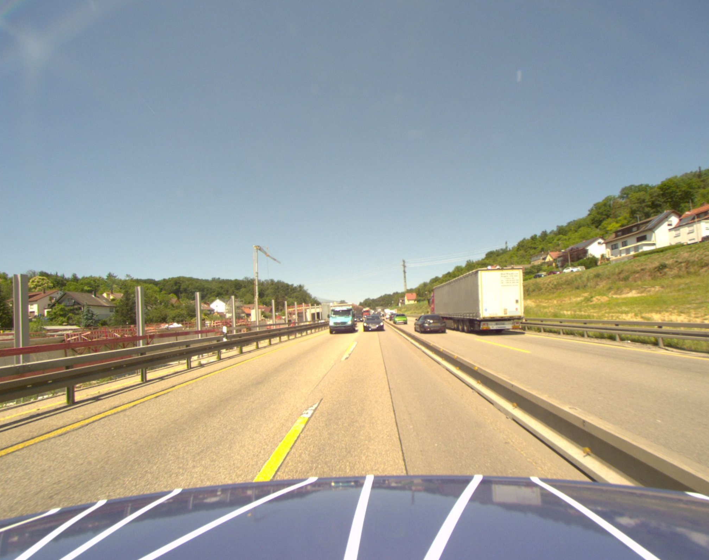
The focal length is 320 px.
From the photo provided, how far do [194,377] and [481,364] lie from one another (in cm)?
845

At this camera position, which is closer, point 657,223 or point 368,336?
point 368,336

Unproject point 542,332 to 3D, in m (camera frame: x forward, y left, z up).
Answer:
(18.46, -11.38, -3.22)

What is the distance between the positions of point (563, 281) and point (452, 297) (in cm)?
5316

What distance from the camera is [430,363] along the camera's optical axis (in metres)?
9.65

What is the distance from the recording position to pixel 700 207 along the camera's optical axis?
6171cm

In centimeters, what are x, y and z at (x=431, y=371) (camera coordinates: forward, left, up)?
(849, -214, -253)

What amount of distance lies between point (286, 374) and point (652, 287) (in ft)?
173

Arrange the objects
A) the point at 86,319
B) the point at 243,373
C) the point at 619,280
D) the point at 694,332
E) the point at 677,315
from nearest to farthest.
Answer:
the point at 243,373, the point at 694,332, the point at 677,315, the point at 619,280, the point at 86,319

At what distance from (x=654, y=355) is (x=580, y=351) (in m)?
2.11

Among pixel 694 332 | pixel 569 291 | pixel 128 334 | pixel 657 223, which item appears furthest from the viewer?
pixel 657 223

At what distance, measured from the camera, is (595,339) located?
46.4 ft

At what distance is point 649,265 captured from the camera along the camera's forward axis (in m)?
47.0

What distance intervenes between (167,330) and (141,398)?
49543mm

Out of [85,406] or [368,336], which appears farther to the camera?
[368,336]

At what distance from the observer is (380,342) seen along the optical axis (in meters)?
17.6

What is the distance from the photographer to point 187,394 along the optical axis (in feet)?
23.5

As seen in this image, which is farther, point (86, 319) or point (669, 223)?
point (86, 319)

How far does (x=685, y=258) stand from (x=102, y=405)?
62.2 meters

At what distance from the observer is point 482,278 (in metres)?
17.7

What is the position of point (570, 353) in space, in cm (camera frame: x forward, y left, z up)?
(1086, -777, -263)

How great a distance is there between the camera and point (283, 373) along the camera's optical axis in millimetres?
9232

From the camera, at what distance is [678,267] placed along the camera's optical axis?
41.9 metres
